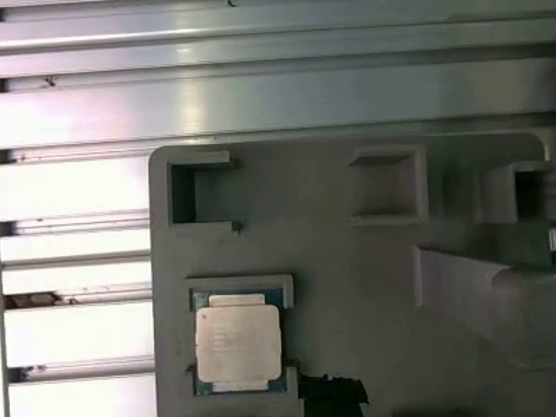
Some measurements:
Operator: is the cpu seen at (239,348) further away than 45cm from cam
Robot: No.
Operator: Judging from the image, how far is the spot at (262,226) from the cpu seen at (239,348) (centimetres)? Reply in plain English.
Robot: It comes to 6.4cm.
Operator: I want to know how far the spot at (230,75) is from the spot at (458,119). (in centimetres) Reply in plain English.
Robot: Roughly 13.0cm.
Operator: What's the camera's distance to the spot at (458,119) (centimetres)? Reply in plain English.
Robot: Close to 30.5cm.
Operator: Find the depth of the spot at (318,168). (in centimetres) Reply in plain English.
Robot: Approximately 29.7cm.
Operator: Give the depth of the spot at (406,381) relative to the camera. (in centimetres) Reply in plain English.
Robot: 29.6cm.
